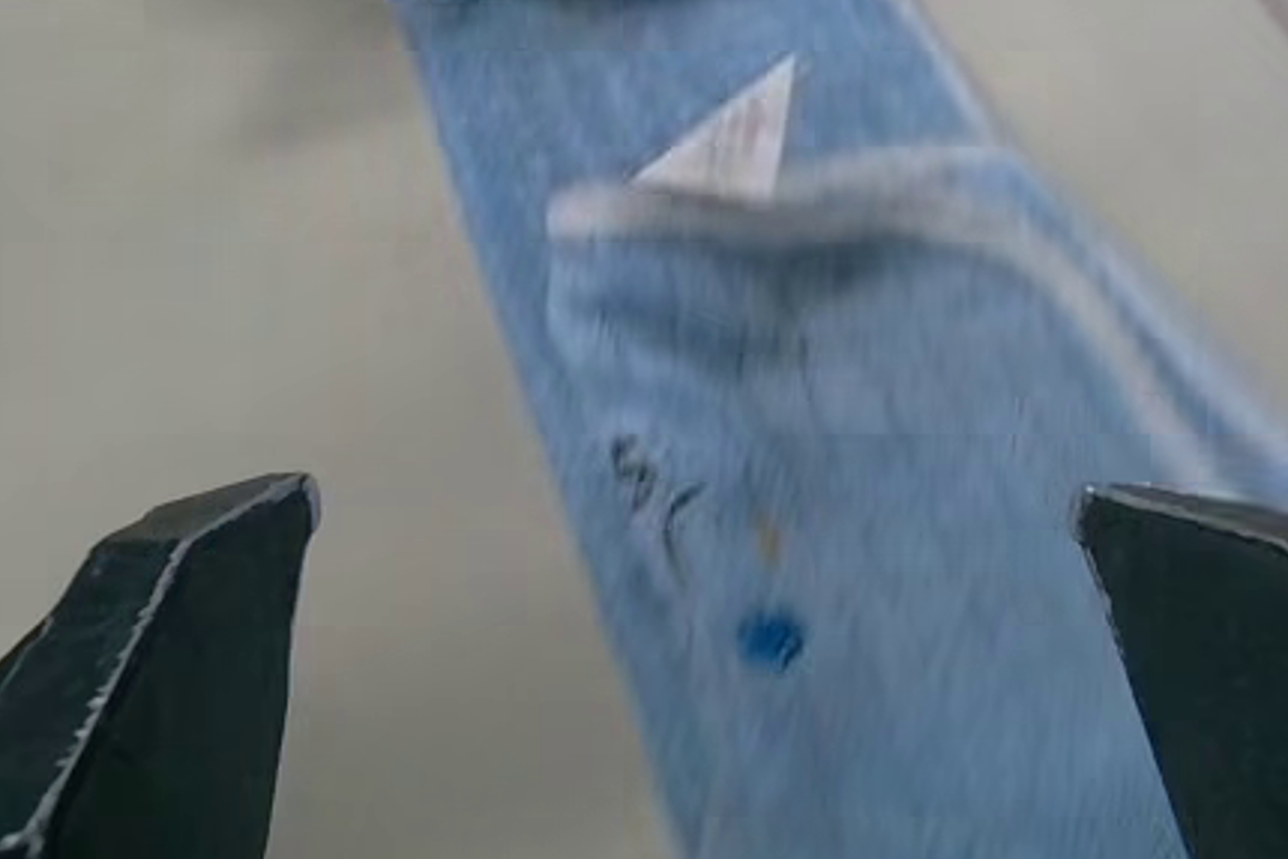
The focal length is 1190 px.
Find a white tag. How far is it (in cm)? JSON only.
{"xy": [732, 142], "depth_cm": 25.5}
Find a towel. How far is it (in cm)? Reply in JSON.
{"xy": [864, 414], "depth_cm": 22.8}
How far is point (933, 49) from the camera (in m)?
0.27
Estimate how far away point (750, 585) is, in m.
0.21
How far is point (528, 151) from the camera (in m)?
0.25
